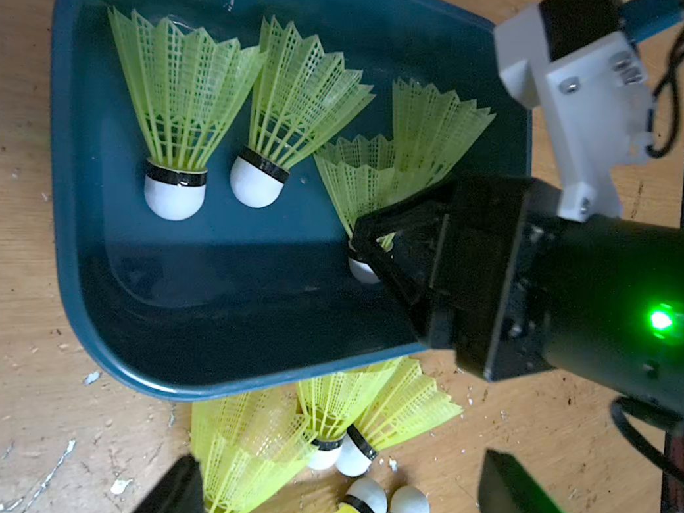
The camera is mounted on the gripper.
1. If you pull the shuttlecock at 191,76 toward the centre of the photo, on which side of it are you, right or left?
right
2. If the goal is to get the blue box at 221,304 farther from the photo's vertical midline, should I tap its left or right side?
right
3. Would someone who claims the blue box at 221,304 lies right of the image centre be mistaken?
yes
